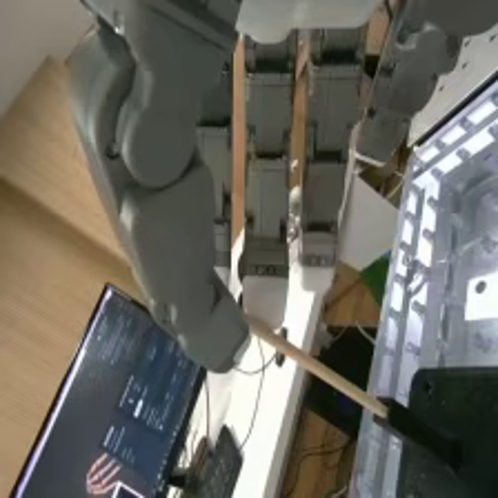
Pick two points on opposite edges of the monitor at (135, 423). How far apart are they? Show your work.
Actual size: about 32.8 cm
Edge pixels: (60, 390), (182, 445)
Size in pixels = sqrt((182 - 60)^2 + (445 - 390)^2) = 134 px
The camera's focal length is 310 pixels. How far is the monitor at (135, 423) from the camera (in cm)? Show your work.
Distance from the camera = focal length * actual size / size in pixels = 310 * 32.8 / 134 = 75.9 cm
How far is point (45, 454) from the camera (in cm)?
73.9
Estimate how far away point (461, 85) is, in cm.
28.4
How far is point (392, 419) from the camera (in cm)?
15.0
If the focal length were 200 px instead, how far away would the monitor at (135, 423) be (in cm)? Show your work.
Distance from the camera = focal length * actual size / size in pixels = 200 * 32.8 / 134 = 49.0 cm
